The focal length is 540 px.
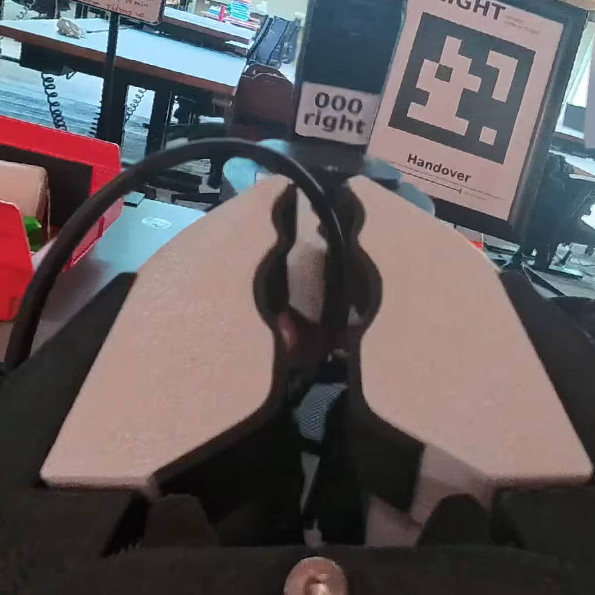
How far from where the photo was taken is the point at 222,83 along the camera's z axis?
1.687 meters

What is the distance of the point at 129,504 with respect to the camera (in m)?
0.066

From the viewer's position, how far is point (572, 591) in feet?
0.173

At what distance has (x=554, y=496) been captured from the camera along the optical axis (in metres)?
0.064
